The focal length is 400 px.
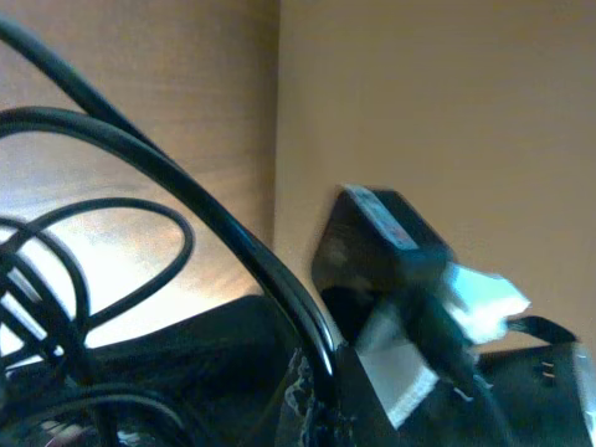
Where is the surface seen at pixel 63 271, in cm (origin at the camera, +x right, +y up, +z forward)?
(-27.2, -5.6, 49.6)

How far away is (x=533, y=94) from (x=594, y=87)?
0.301ft

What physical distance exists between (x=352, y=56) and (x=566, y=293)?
0.62 meters

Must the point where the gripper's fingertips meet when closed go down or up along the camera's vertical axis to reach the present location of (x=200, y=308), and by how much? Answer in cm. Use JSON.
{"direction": "down", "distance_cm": 12.3}

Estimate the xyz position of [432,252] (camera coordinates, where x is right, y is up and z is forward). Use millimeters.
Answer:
(40, -9, 116)

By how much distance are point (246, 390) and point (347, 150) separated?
75.0 cm

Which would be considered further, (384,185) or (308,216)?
(308,216)

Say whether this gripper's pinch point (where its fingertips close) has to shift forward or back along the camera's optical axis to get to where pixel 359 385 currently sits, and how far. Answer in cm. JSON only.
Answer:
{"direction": "back", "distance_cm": 2.3}

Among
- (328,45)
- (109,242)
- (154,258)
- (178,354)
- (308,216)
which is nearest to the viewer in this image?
(178,354)

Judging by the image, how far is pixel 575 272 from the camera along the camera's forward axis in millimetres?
694

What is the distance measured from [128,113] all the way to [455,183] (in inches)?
22.75

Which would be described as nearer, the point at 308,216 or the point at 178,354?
the point at 178,354

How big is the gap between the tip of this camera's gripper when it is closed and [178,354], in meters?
0.08

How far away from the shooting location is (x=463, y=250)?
782 millimetres

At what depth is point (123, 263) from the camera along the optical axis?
0.58 meters

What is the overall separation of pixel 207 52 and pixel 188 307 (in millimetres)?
430

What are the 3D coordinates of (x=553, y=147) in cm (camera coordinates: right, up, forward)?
(45.1, 13.5, 67.1)

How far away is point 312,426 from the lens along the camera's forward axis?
6.1cm

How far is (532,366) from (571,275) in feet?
2.23

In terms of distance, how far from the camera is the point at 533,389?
151 millimetres

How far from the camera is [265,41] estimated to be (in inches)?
32.35

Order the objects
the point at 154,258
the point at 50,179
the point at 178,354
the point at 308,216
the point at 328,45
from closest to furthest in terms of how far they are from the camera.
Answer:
1. the point at 178,354
2. the point at 50,179
3. the point at 154,258
4. the point at 328,45
5. the point at 308,216

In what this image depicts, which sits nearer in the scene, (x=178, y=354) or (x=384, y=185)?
(x=178, y=354)

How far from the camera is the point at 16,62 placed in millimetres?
417

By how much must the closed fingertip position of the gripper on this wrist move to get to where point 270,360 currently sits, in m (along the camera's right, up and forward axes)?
(-0.018, -0.017, 0.056)

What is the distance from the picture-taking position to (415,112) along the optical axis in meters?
0.78

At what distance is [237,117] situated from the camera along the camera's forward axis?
779 millimetres
